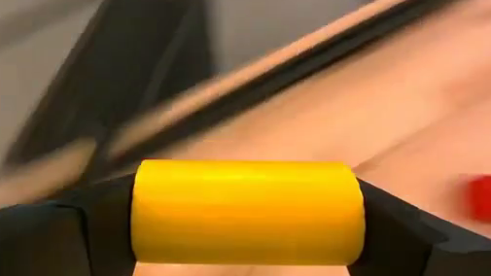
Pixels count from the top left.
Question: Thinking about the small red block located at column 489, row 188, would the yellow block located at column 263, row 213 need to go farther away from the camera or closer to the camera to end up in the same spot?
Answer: farther

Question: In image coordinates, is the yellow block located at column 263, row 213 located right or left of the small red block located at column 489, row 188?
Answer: left

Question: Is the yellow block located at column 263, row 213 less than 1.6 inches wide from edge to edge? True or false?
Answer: True.

